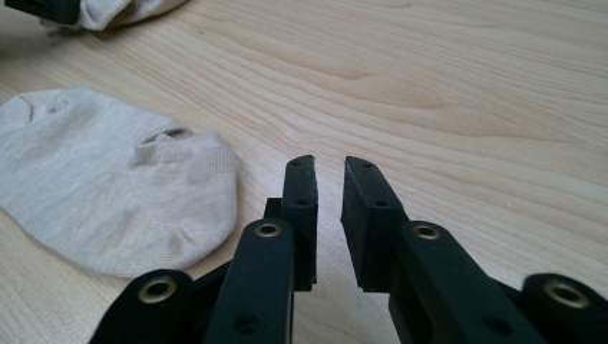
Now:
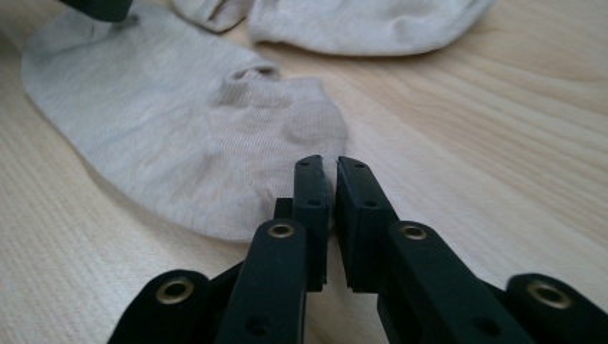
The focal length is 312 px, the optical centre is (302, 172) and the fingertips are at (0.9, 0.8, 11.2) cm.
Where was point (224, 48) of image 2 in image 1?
[145, 116]
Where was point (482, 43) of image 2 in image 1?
[355, 87]
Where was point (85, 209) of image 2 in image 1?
[16, 269]
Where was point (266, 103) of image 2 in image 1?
[173, 158]
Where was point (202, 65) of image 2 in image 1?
[126, 133]
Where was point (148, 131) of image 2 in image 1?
[78, 197]
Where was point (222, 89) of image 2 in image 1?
[136, 153]
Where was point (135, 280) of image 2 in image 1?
[57, 322]
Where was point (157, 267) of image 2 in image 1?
[80, 307]
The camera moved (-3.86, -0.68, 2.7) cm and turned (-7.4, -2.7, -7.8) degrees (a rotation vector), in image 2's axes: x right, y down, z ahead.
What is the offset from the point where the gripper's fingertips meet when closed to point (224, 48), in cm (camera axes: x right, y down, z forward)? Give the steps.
In image 1: (145, 116)
Lens distortion: small
Without the rotation = (145, 116) rotated by (7.4, 2.7, 7.8) degrees = (170, 55)
Shift in x = 170 - 224 = -54 px
Pixels from centre = 170 - 302 = -132 px
Depth = (focal length × move right - pixels from centre × move ahead) / shift = (312 × (-3.86) - (-132) × 2.7) / (-54) = (-1204.32 - (-356.4)) / (-54) = -847.92 / (-54) = 15.7 cm
Right of the camera = (x - centre x) × depth / focal length = (224 - 302) × 15.7 / 312 = -3.9 cm
Down from the camera = (y - centre y) × depth / focal length = (48 - 172) × 15.7 / 312 = -6.2 cm
From the fingertips = (right, down, depth) - fingertips = (-3.9, -6.2, 15.7) - (0.9, 0.8, 11.2) = (-4.8, -7.0, 4.5) cm
Between the fingers? no
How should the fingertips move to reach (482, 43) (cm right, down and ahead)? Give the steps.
In image 1: (355, 87)
Lens distortion: small
Without the rotation = (355, 87) rotated by (7.4, 2.7, 7.8) degrees = (387, 50)
Shift in x = 387 - 482 = -95 px
Pixels from centre = 387 - 302 = 85 px
Depth = (focal length × move right - pixels from centre × move ahead) / shift = (312 × (-3.86) - 85 × 2.7) / (-95) = (-1204.32 - 229.5) / (-95) = -1433.82 / (-95) = 15.1 cm
Right of the camera = (x - centre x) × depth / focal length = (482 - 302) × 15.1 / 312 = 8.7 cm
Down from the camera = (y - centre y) × depth / focal length = (43 - 172) × 15.1 / 312 = -6.2 cm
From the fingertips = (right, down, depth) - fingertips = (8.7, -6.2, 15.1) - (0.9, 0.8, 11.2) = (7.8, -7.0, 3.9) cm
Between the fingers? no
